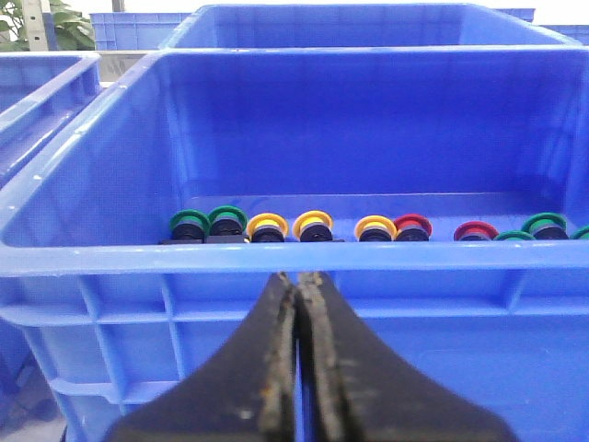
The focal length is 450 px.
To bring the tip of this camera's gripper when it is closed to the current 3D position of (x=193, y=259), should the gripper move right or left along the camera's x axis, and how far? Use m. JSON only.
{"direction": "left", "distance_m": 0.035}

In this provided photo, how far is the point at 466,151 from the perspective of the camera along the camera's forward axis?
19.02 inches

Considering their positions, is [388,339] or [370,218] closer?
[388,339]

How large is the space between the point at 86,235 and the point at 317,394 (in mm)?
213

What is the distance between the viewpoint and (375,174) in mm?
494

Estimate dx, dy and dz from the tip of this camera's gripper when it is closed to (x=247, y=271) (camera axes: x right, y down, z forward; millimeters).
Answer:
(-17, -9, 44)

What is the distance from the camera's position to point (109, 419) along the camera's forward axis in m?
0.217

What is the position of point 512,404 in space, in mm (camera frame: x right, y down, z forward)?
(103, 96, 217)

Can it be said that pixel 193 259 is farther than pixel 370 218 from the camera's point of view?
No

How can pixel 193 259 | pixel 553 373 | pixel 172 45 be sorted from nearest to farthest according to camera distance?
1. pixel 193 259
2. pixel 553 373
3. pixel 172 45

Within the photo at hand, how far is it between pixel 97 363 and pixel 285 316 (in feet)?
0.462

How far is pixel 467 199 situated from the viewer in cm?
50.1

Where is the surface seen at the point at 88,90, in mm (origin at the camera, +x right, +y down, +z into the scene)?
(-180, -98, 400)

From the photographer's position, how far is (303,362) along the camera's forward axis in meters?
0.109

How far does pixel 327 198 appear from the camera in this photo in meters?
0.501

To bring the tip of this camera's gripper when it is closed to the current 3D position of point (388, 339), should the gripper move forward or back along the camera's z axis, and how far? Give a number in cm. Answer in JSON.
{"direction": "forward", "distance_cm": 7.3}

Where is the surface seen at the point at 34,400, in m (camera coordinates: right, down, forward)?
(-0.163, 0.124, 0.287)

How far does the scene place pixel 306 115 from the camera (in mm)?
454

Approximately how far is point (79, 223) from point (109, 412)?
0.099m

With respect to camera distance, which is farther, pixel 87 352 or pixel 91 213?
pixel 91 213

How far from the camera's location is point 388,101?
17.71 inches

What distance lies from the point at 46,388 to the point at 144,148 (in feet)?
0.593

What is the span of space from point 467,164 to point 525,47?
12.4 centimetres

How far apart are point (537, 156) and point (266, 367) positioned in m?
0.499

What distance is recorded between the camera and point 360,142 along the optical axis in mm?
472

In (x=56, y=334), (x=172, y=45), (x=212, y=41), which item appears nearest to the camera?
(x=56, y=334)

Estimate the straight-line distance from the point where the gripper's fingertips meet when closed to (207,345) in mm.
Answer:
84
